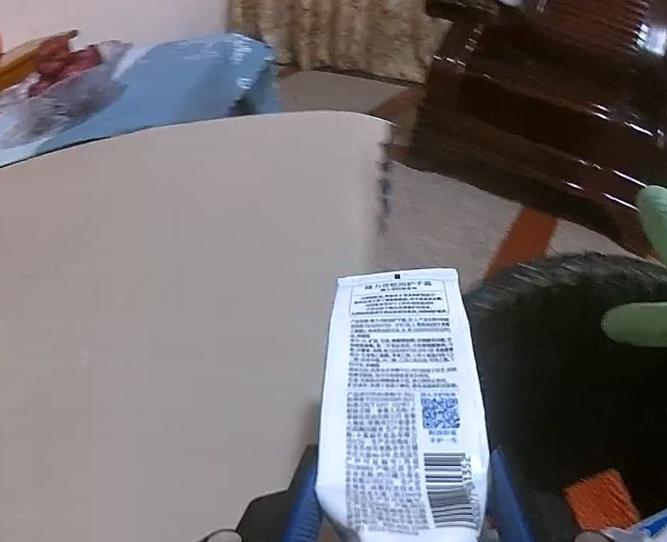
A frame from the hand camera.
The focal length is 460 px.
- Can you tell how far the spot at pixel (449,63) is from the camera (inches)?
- 47.0 inches
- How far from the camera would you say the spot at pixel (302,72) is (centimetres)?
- 228.6 centimetres
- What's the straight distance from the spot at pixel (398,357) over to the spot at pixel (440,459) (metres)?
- 0.038 metres
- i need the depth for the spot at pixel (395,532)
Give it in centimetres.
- 8.7 centimetres
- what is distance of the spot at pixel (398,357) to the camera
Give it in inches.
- 5.4 inches
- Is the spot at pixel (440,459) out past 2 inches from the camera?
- yes
